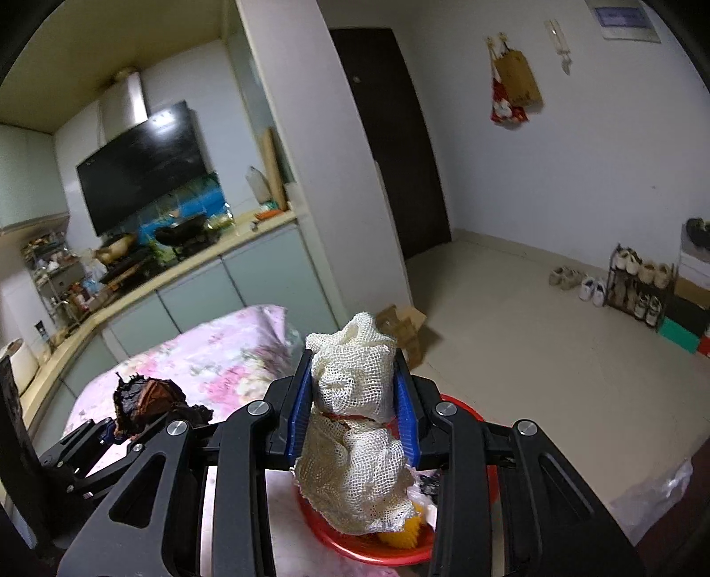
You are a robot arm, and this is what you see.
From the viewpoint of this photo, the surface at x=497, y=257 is 1.829 m away.
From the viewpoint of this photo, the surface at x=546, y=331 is 1.073 m away.
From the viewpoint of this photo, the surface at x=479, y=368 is 1.065 m away.
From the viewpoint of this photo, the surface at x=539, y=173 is 1.294 m away.
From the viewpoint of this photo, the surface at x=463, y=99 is 1.465 m away.
